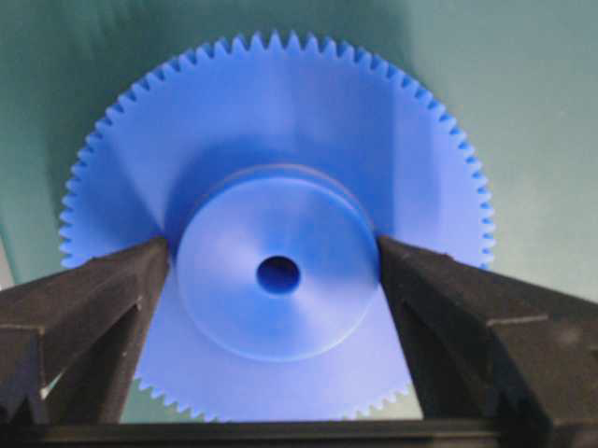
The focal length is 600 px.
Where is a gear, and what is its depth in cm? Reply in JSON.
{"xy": [271, 154], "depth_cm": 16.8}
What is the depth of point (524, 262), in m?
0.195
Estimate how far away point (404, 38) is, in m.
0.170
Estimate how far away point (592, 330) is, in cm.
9.2
